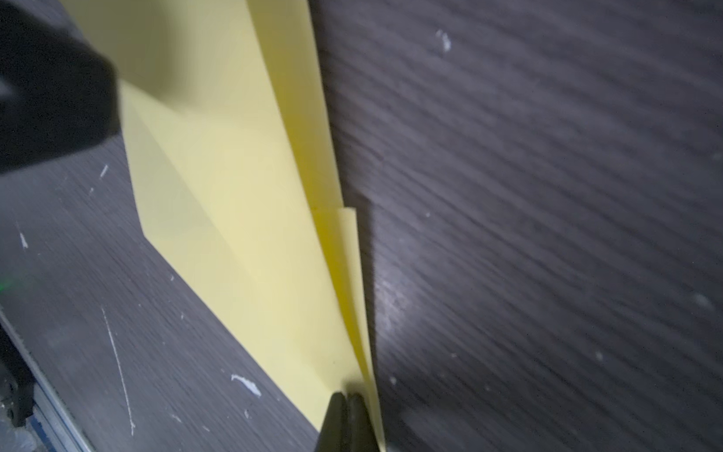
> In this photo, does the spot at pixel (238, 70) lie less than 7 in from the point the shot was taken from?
yes
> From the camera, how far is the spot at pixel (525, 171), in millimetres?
around 65 mm
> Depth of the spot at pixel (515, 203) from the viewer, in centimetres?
around 6.7 cm
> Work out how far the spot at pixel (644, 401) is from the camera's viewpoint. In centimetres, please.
around 6.2 cm
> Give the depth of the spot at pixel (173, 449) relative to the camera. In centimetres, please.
around 15.1 cm
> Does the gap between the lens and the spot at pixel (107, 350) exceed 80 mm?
yes
